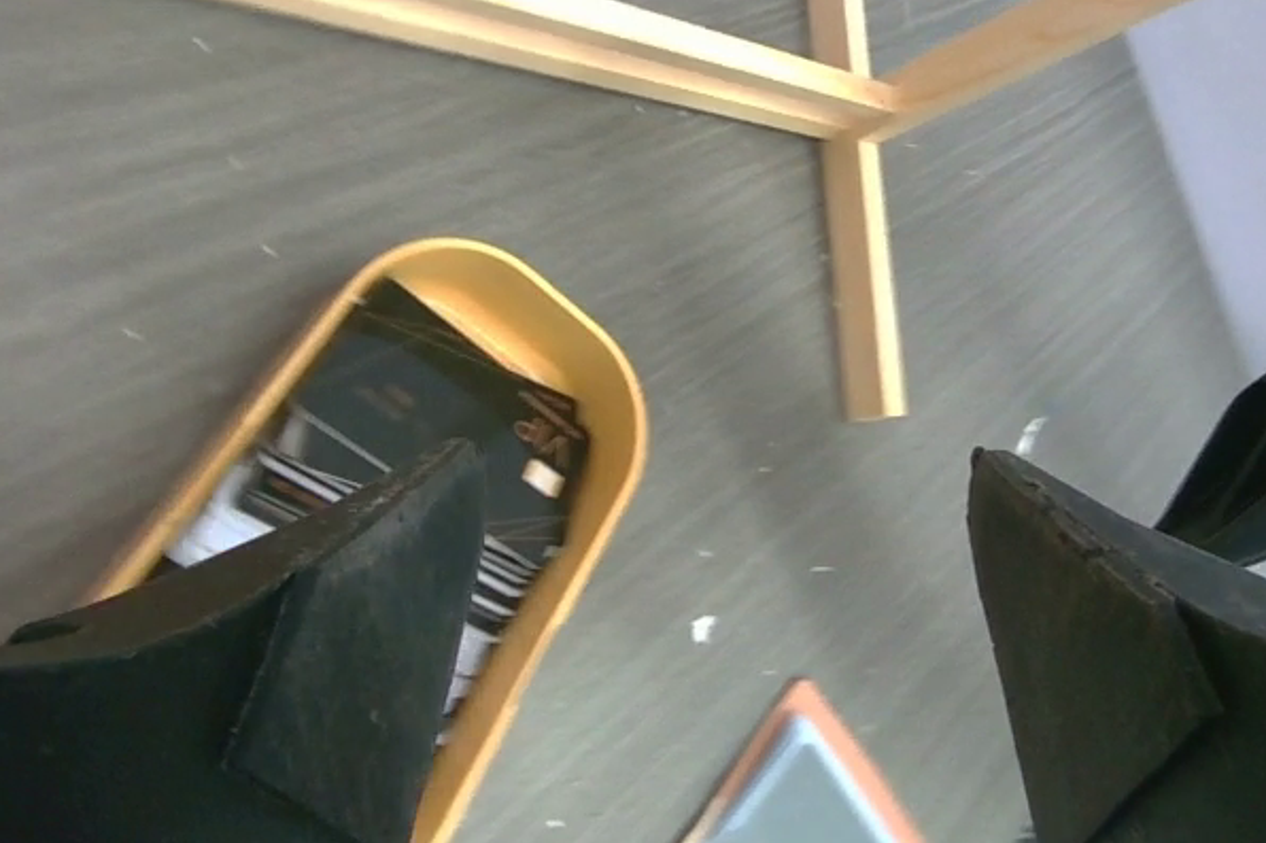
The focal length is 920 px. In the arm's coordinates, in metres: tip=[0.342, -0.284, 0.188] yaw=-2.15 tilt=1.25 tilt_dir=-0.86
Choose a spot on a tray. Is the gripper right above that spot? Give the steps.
Tray: at (466, 277)
Spot straight below the gripper: (375, 528)
Error right in the image ≈ 0.010 m
Error up in the image ≈ 0.074 m
Image right, in the arm's axes = (cos(yaw), sin(yaw)) = (cos(-2.15), sin(-2.15)) = (-0.547, -0.837)
Image up, in the arm's axes = (-sin(yaw), cos(yaw)) = (0.837, -0.547)
Move = error right * image right + error up * image up = 0.010 * (-0.547, -0.837) + 0.074 * (0.837, -0.547) = (0.056, -0.049) m
New position = tip + move = (0.342, -0.284) + (0.056, -0.049) = (0.398, -0.333) m
Distance to move = sqrt(0.056^2 + (-0.049)^2) = 0.074 m
Lined up (within 0.02 m)? 0.074 >= 0.02, so no
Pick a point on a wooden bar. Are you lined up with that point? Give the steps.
Wooden bar: at (1111, 1)
Spot straight below the gripper: (375, 528)
Error right in the image ≈ 0.185 m
Error up in the image ≈ 0.182 m
Image right, in the arm's axes = (cos(yaw), sin(yaw)) = (cos(-2.15), sin(-2.15)) = (-0.547, -0.837)
Image up, in the arm's axes = (-sin(yaw), cos(yaw)) = (0.837, -0.547)
Move = error right * image right + error up * image up = 0.185 * (-0.547, -0.837) + 0.182 * (0.837, -0.547) = (0.051, -0.254) m
New position = tip + move = (0.342, -0.284) + (0.051, -0.254) = (0.393, -0.538) m
Distance to move = sqrt(0.051^2 + (-0.254)^2) = 0.259 m
Lined up (within 0.02 m)? 0.259 >= 0.02, so no
